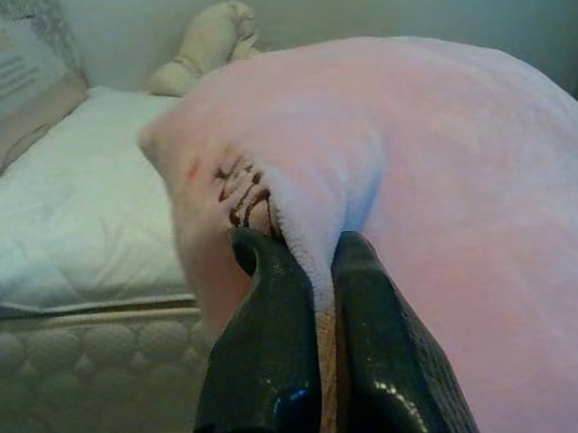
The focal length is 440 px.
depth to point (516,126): 0.174 metres
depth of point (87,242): 0.589 metres
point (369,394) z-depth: 0.058 metres
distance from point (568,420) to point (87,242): 0.599 metres
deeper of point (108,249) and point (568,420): Point (108,249)
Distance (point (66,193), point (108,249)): 0.185 metres
